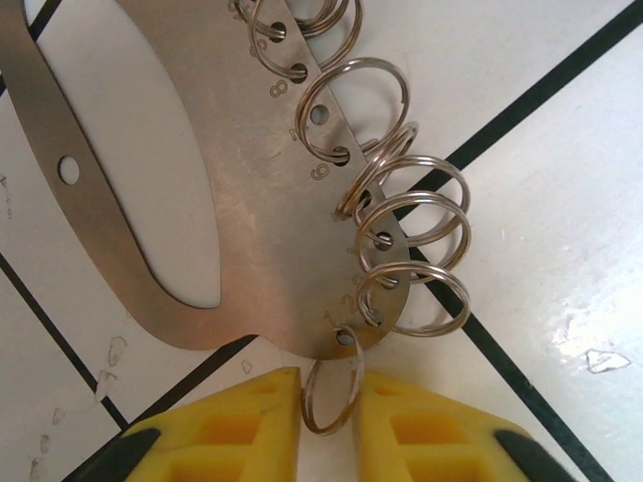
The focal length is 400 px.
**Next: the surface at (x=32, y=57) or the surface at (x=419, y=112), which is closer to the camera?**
The surface at (x=419, y=112).

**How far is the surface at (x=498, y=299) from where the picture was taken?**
84 millimeters.

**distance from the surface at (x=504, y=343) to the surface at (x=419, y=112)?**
52 millimeters.

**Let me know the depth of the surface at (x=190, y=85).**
97 millimeters.

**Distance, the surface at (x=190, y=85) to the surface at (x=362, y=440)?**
88 millimeters.

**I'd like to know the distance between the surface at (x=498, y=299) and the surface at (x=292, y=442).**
51 millimeters.

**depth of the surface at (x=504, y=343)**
85 millimeters.

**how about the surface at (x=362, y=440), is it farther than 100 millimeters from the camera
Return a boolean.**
False

